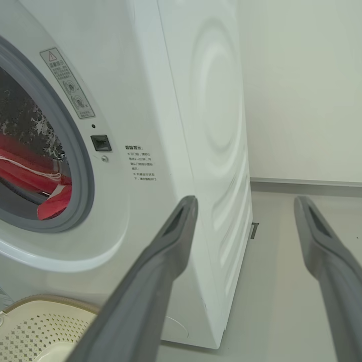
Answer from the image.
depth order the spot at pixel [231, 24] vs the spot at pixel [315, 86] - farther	spot at pixel [315, 86]
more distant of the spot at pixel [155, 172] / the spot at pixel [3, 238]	spot at pixel [3, 238]
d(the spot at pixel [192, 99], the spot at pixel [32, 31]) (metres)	0.18
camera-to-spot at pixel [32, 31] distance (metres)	0.30
